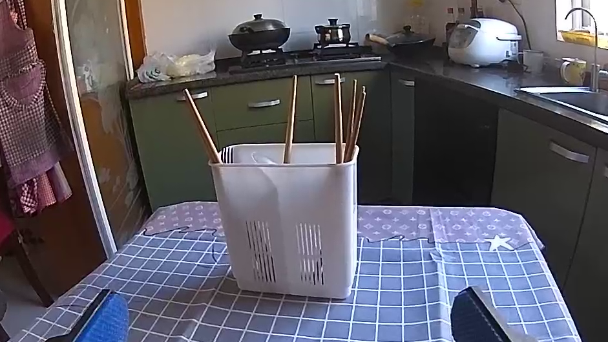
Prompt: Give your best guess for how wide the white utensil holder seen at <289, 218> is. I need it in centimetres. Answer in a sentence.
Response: Width-wise, the white utensil holder seen at <289, 218> comes in at 14 centimetres.

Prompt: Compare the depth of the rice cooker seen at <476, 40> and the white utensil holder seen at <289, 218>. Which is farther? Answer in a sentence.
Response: Of the two, the rice cooker seen at <476, 40> and the white utensil holder seen at <289, 218>, the farther is the rice cooker.

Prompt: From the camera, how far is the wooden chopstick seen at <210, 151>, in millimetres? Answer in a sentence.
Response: The distance between the lens and the wooden chopstick seen at <210, 151> is 385 millimetres.

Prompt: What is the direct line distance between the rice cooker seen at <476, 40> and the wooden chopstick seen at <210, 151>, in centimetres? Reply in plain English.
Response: Straight-line distance, the rice cooker seen at <476, 40> to the wooden chopstick seen at <210, 151>: 149 centimetres.

